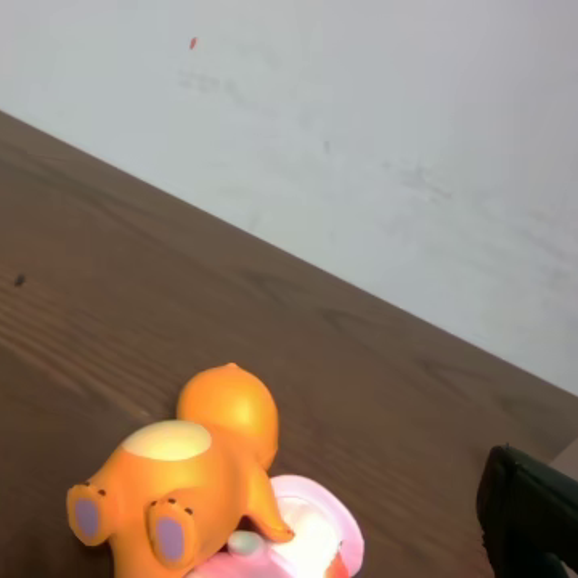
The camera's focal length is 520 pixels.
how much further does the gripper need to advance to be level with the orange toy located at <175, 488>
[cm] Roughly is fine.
8

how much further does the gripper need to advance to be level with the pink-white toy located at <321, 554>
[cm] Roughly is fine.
9

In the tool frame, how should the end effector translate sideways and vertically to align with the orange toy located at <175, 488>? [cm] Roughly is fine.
2 left, 9 down

